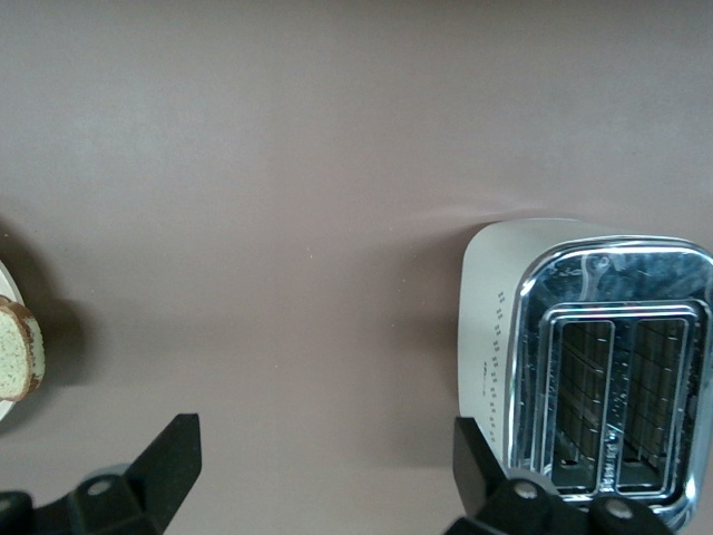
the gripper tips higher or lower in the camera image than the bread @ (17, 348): lower
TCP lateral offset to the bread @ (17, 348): left by 32.0 cm
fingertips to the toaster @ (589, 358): 24.4 cm
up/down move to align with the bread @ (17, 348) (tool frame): down by 4.6 cm
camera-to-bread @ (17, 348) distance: 41.7 cm
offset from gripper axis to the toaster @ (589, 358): right by 18.6 cm, then down by 2.6 cm
